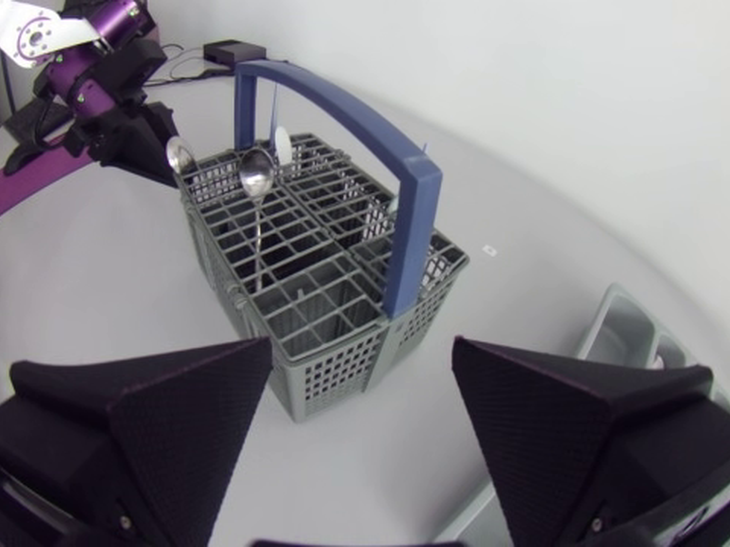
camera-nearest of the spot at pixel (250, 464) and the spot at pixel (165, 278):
The spot at pixel (250, 464).
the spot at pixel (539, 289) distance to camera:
40 cm.
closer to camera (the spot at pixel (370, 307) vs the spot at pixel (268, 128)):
The spot at pixel (370, 307).
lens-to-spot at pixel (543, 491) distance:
6 cm.
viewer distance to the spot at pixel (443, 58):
59 cm.
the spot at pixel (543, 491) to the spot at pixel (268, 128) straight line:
65 cm.
